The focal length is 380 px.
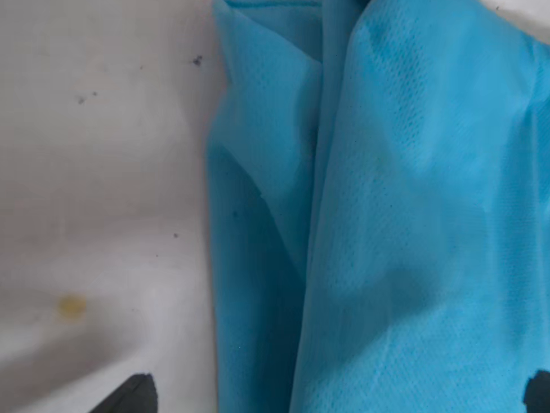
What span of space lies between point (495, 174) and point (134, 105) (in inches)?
4.78

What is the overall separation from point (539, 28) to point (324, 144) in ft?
0.540

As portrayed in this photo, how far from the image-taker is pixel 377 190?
0.323 feet

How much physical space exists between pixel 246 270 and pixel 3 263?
5.7cm

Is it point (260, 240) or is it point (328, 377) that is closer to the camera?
point (328, 377)

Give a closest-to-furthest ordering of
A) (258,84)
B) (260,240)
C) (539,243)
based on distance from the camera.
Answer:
(258,84), (260,240), (539,243)

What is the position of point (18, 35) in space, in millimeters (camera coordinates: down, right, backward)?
(-37, -57, -96)

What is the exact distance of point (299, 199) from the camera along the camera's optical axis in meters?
0.106

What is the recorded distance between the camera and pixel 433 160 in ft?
0.365

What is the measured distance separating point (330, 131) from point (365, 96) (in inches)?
0.49

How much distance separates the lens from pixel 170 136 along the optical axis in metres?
0.113

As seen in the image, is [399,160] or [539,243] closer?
[399,160]

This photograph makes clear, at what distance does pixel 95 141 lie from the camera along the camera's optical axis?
10.6 centimetres

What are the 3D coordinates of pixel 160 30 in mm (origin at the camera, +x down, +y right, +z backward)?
(-44, -30, -107)

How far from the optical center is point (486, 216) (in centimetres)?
12.7

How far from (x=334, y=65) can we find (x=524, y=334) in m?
0.120

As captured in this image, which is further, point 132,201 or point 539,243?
point 539,243

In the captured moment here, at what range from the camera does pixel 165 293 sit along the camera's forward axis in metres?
0.120

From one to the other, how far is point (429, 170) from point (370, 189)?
0.089ft

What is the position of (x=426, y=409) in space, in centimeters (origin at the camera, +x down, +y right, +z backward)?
(5.7, 4.6, -11.2)

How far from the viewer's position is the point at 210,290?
0.125 metres

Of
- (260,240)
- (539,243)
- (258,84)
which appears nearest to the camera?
(258,84)

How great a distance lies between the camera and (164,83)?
0.110m
